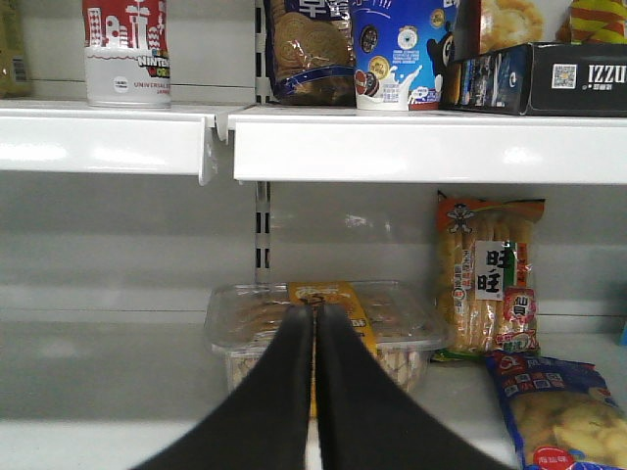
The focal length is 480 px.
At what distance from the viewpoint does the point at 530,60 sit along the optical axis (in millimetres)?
265

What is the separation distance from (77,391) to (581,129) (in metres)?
0.528

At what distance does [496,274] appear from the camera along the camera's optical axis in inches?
22.86

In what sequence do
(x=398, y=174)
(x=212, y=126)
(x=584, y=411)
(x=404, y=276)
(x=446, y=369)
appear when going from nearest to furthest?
1. (x=398, y=174)
2. (x=212, y=126)
3. (x=584, y=411)
4. (x=446, y=369)
5. (x=404, y=276)

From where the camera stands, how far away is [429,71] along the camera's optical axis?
0.362 metres

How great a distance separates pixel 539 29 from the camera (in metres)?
0.512

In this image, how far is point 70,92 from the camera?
58.3cm

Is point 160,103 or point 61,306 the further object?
point 61,306

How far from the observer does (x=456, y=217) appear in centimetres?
59.4

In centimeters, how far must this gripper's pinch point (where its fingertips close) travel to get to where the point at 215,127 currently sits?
16.9

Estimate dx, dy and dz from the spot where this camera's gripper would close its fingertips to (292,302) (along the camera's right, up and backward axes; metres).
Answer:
(-0.023, -0.057, -0.399)

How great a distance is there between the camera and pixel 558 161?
23.8 centimetres

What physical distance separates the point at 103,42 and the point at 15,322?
1.744 ft

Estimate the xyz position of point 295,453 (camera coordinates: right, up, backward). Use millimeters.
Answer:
(-2, -29, -61)

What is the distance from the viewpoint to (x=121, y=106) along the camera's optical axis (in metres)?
0.303

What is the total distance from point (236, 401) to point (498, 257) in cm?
55.8

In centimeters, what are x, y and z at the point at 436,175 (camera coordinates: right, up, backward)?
(6.0, 2.3, -23.6)

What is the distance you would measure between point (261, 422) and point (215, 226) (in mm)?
578

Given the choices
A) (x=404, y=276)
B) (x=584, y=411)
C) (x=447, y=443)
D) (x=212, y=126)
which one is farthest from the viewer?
(x=404, y=276)

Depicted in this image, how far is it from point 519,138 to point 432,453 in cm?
20.8

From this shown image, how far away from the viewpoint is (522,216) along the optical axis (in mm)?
596

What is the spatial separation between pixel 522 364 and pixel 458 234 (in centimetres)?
16.1

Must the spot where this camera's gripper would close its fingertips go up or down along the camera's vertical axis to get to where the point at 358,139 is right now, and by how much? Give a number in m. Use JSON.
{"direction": "up", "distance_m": 0.070}

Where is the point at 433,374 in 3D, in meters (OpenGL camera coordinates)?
(0.139, -0.177, -0.562)

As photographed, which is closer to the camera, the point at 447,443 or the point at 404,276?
the point at 447,443

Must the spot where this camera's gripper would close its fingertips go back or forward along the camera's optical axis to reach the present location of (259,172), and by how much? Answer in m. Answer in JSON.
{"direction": "forward", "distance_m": 0.111}

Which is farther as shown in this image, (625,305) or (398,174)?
(625,305)
